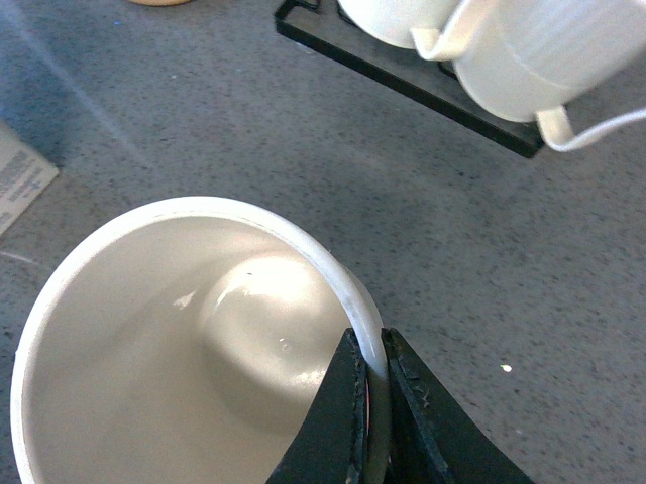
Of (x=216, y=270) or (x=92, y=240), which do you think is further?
(x=216, y=270)

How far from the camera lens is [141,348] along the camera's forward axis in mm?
137

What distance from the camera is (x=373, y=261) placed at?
271mm

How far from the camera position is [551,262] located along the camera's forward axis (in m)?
0.268

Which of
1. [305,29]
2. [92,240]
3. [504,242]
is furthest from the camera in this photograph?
[305,29]

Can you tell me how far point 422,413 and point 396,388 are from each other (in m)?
0.010

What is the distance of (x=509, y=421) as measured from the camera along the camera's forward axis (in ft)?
0.784

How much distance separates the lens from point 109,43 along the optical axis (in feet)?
1.098

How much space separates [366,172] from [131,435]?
221mm

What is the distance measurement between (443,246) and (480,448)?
0.221 m

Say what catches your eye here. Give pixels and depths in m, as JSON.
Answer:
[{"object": "cup", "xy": [183, 344], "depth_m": 0.155}]

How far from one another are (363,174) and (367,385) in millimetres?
222

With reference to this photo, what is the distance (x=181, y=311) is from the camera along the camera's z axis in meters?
0.152

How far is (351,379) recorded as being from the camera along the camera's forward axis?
7.6 cm

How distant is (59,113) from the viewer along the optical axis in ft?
1.026

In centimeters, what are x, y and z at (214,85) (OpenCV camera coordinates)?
(-8.7, -12.9, 31.8)

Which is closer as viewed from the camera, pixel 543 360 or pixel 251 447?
pixel 251 447

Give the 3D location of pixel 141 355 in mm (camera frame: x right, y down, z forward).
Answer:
(-62, 37, 137)
